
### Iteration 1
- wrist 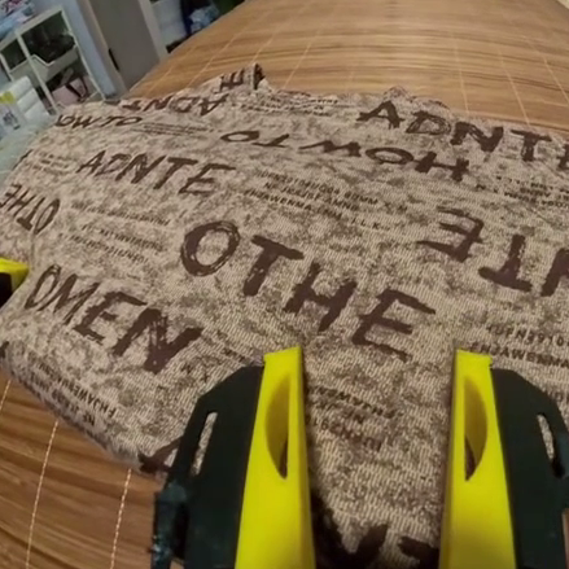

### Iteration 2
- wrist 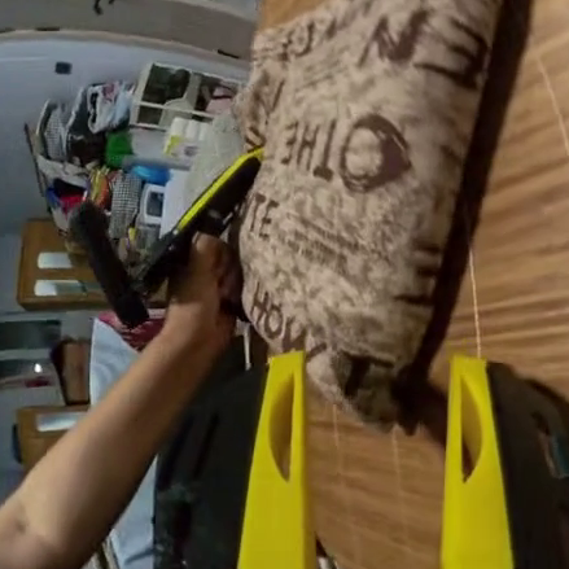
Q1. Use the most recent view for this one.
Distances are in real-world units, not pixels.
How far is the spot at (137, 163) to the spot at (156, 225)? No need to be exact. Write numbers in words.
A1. Nineteen inches.

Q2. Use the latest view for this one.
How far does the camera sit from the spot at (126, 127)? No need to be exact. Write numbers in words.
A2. Ninety-eight inches.

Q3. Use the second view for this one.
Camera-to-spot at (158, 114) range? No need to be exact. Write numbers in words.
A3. Ninety-seven inches.

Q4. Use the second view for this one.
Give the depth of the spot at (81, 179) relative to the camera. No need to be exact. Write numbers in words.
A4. One hundred seven inches.

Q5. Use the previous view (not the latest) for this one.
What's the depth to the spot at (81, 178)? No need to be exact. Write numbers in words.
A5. Twelve inches.

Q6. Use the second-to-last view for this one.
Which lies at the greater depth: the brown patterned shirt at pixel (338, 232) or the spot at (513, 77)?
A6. The spot at (513, 77).

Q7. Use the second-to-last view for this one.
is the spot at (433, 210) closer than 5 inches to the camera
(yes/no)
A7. No.

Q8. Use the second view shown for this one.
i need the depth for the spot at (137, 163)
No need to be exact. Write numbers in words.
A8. One hundred two inches.

